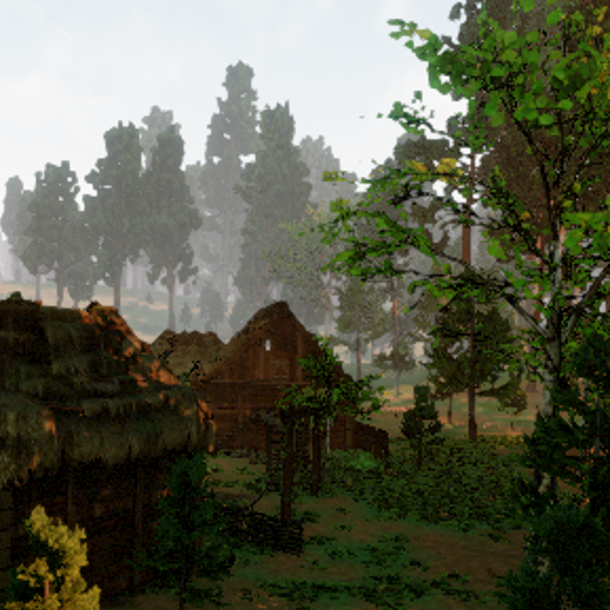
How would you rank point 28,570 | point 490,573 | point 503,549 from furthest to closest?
point 503,549 > point 490,573 > point 28,570

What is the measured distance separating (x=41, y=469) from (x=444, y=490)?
1777cm

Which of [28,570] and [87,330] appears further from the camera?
[87,330]

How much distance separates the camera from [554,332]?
57.8ft

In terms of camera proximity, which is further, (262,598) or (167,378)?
(167,378)

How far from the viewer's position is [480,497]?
25.3 metres

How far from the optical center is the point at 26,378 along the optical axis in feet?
42.6

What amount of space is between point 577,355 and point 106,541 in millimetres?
10370

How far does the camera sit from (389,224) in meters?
19.0

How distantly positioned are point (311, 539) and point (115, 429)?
8.40m

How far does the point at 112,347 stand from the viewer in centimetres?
1583

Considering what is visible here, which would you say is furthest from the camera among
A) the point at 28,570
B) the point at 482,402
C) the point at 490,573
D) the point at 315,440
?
the point at 482,402

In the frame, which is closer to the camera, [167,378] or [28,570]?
[28,570]

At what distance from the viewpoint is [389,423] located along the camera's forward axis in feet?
151

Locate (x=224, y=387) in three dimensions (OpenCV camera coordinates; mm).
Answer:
(-4457, 4629, 35964)

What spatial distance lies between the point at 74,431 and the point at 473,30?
6089 centimetres

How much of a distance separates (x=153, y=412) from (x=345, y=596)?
6494 mm

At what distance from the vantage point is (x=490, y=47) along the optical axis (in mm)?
13866

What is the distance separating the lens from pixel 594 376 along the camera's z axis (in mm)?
12454

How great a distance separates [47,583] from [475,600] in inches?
445

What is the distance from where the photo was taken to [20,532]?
40.3 feet

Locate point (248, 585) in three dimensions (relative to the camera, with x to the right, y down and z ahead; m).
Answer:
(-1.44, 6.97, 16.01)

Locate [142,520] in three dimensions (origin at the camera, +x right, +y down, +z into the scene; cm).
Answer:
(-384, 510, 1518)
